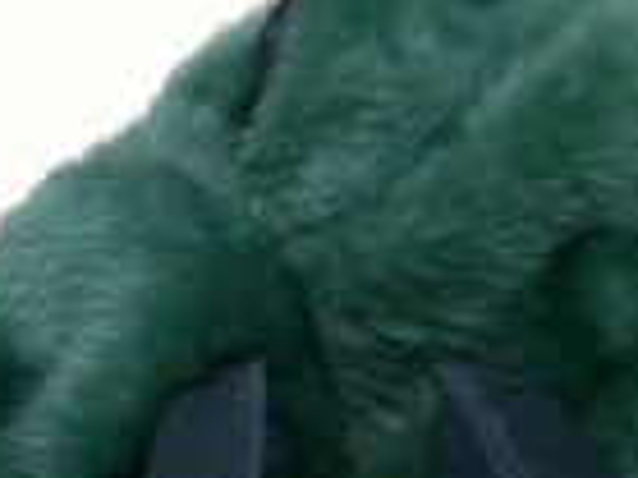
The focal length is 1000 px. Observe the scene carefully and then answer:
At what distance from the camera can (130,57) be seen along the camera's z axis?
0.17 m

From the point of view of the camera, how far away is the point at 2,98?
0.16 m

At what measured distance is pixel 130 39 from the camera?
0.577 ft

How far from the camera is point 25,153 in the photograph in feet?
0.52

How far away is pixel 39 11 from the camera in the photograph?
6.96 inches
